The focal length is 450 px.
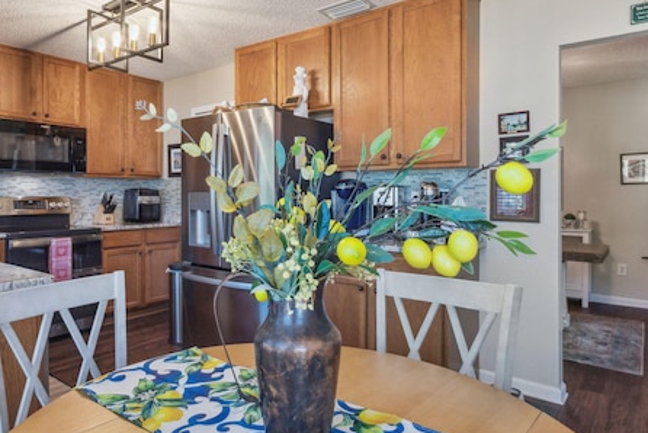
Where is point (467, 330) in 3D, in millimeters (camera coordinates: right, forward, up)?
(816, 2756, -654)

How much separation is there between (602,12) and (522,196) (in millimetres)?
1045

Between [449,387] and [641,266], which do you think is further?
[641,266]

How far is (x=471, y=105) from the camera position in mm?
2699

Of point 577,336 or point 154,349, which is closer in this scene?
point 154,349

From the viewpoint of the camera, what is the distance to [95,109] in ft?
13.2

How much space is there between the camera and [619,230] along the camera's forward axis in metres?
5.15

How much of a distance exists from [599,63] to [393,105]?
8.58ft

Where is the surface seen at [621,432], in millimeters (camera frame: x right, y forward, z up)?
(1418, 2393, -1032)

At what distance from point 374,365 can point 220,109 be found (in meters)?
2.32

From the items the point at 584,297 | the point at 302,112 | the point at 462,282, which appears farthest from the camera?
the point at 584,297

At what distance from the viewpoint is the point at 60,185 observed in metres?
4.07

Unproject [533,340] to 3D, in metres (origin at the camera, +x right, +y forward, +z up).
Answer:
(1.17, 2.72, -0.69)

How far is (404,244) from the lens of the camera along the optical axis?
704 mm

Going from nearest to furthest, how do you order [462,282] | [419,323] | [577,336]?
[462,282], [419,323], [577,336]

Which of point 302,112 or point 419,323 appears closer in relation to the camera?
point 419,323

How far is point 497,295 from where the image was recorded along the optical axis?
1327 millimetres

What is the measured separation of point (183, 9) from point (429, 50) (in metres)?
1.58

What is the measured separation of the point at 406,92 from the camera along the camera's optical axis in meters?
2.83

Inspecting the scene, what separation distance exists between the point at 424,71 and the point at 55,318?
3.14m

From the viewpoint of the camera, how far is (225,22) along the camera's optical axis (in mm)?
3055

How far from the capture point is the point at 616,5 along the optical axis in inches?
96.1

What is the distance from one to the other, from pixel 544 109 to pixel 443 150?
1.87ft
